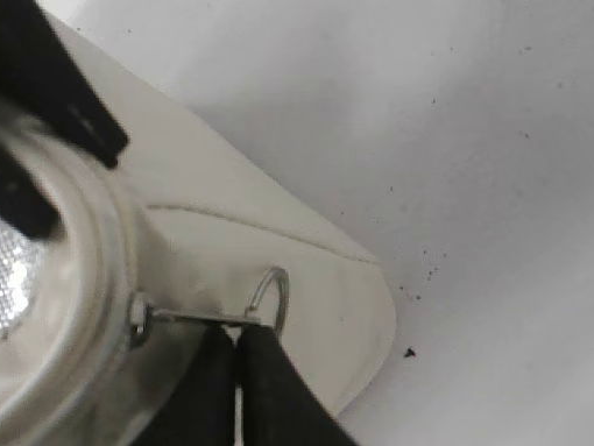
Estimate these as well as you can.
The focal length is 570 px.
Along the camera's viewing axis, the bag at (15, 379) is 9.9 cm out.
The horizontal offset in the image from the tool tip to the bag is 3.9 cm to the left.
